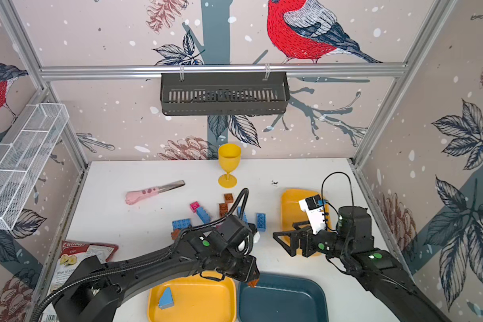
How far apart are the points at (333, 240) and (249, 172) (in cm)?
57.1
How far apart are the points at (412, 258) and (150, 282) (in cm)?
90.6
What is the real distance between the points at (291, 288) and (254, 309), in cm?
13.4
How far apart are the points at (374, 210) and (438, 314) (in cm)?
72.6
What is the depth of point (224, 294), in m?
0.87
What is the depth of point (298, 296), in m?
0.87
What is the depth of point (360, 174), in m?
1.28
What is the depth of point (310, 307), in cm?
84.4
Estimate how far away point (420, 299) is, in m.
0.50
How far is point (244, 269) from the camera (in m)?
0.70
